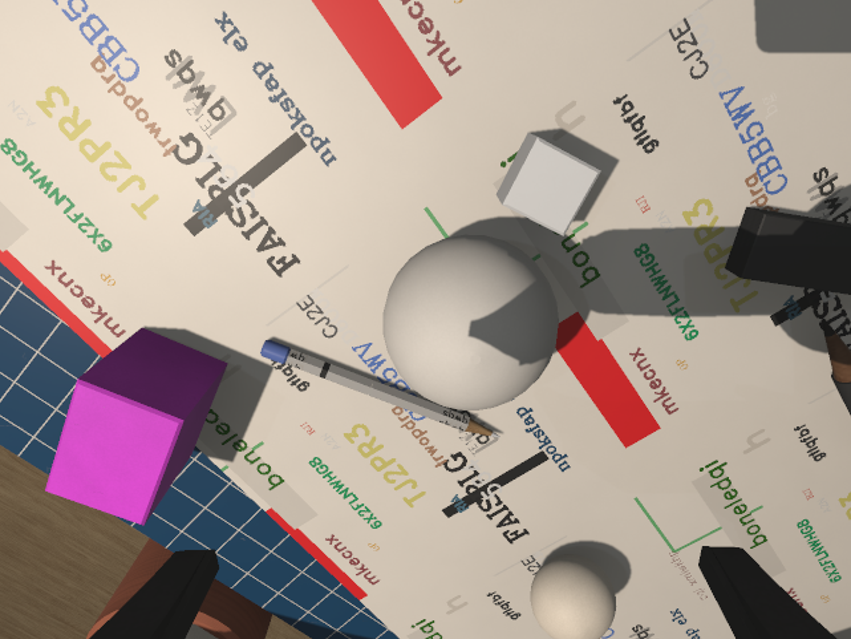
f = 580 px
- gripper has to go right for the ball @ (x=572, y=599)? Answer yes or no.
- yes
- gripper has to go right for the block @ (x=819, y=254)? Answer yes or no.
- yes
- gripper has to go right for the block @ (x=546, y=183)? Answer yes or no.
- yes
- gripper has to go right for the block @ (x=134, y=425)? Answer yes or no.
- no
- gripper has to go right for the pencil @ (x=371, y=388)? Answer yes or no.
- no
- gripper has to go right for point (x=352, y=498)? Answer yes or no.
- no
